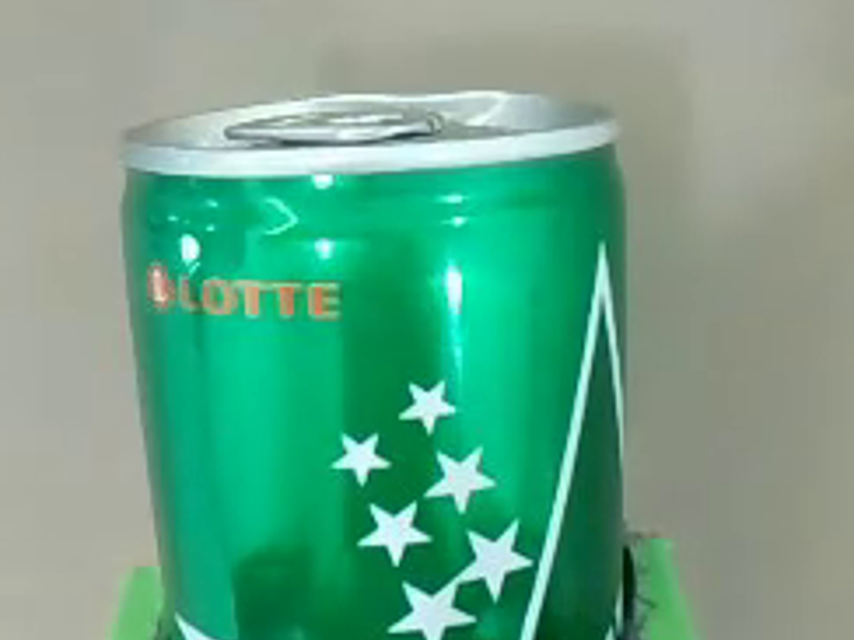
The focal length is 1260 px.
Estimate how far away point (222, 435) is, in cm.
11.2
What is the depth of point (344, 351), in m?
0.107
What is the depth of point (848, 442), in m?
0.176
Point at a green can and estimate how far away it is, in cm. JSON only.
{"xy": [376, 278], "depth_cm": 10.6}
